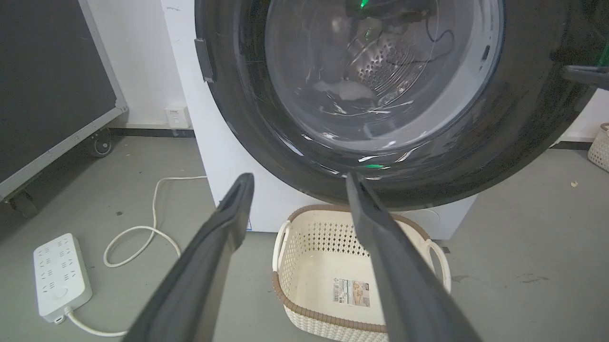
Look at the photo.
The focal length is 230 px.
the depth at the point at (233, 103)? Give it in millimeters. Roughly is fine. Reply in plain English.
From the viewpoint of this photo, the point at (233, 103) is 384 millimetres away.

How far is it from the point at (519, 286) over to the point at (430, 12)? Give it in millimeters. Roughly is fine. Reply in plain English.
The point at (519, 286) and the point at (430, 12) sit about 647 millimetres from each other.

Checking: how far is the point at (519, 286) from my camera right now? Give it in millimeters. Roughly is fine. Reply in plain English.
The camera sees the point at (519, 286) at a depth of 528 millimetres.

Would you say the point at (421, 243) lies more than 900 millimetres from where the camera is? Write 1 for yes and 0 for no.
0

